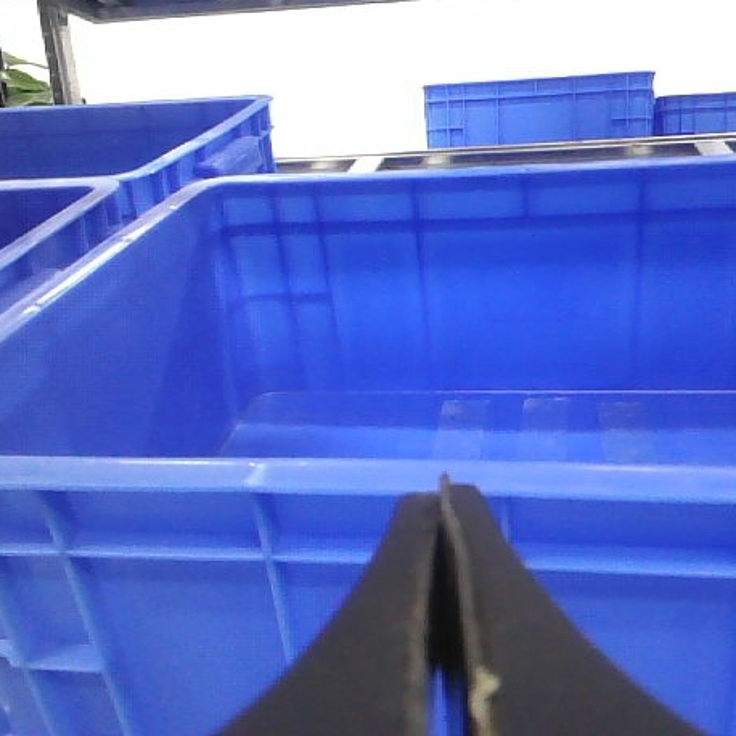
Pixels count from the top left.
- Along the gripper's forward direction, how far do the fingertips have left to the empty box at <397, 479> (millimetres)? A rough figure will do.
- 89 millimeters
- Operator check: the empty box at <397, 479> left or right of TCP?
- left
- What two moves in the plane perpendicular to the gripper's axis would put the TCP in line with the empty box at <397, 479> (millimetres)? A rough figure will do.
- 11 millimeters left and 42 millimeters down
